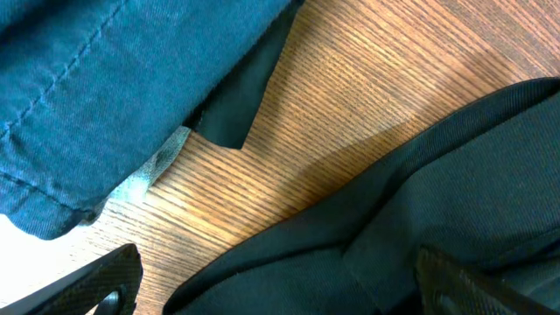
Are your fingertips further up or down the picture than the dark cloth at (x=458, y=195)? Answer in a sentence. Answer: In the picture, the fingertips appear further down.
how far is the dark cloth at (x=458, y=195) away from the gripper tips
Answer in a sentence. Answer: The dark cloth at (x=458, y=195) sits 93 millimetres from the gripper's fingertips.
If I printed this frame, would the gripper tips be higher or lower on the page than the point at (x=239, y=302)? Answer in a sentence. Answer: The gripper tips are higher in the frame.
